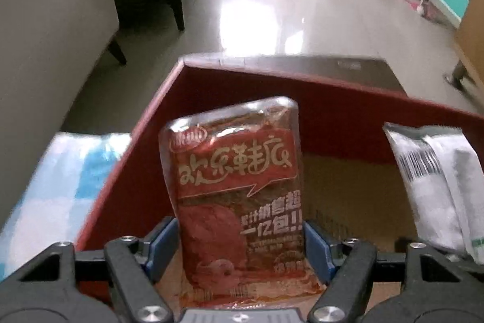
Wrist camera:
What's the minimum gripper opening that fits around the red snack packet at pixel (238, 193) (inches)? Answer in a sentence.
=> The red snack packet at pixel (238, 193) is roughly 2.5 in across.
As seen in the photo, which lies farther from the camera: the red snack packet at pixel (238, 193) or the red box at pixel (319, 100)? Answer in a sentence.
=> Given the red snack packet at pixel (238, 193) and the red box at pixel (319, 100), the farther one from the lens is the red box.
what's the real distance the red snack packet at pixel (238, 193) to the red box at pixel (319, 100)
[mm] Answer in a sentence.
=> In the real scene, the red snack packet at pixel (238, 193) and the red box at pixel (319, 100) are separated by 112 mm, point to point.
